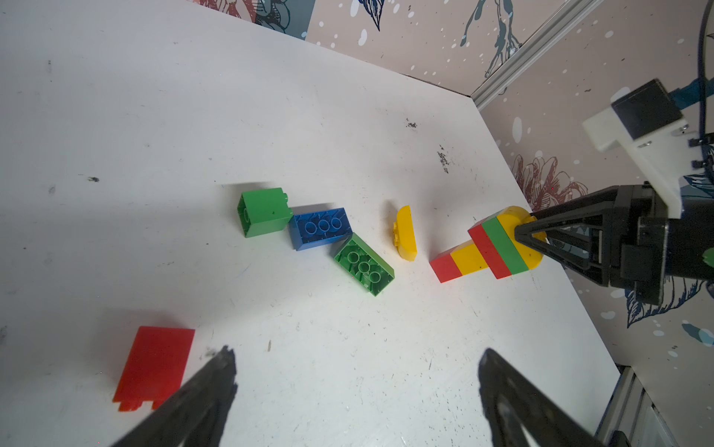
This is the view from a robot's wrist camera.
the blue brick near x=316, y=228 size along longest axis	7 centimeters.
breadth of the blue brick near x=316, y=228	4 centimeters.
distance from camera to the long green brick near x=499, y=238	28 centimeters.
